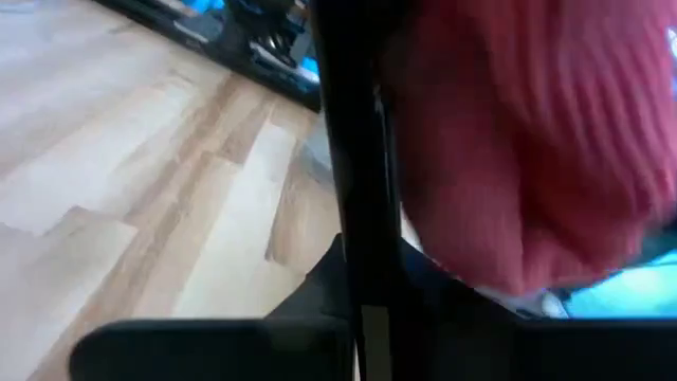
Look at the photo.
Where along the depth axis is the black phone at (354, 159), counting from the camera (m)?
0.062 m
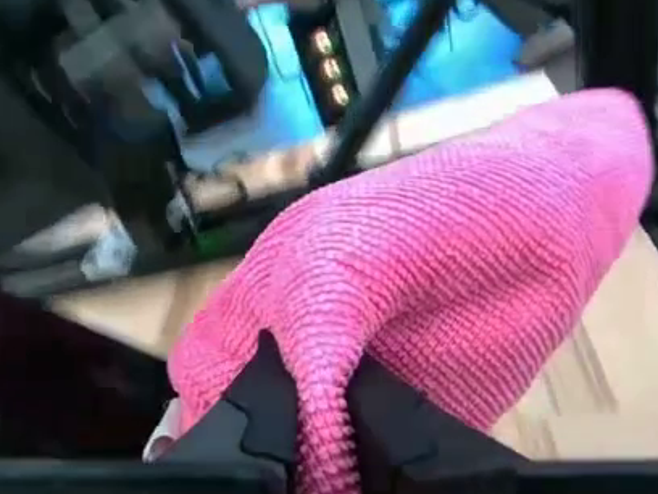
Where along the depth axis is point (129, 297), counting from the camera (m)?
0.464 m
